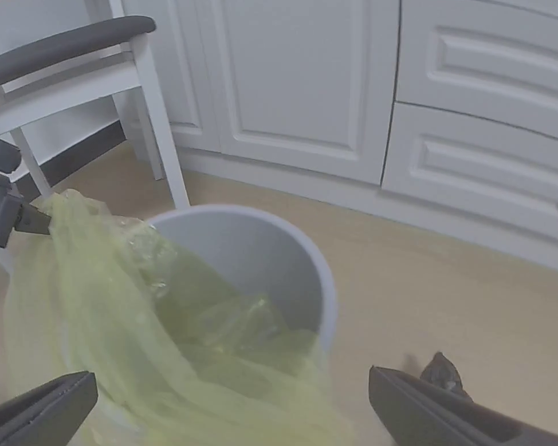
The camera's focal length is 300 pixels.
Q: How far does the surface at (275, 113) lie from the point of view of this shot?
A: 62 centimetres
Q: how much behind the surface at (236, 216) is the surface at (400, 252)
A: 28 centimetres
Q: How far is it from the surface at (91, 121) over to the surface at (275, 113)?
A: 78 centimetres
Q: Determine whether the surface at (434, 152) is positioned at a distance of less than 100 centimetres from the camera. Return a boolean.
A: true
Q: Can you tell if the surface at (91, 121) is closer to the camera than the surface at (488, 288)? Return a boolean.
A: false
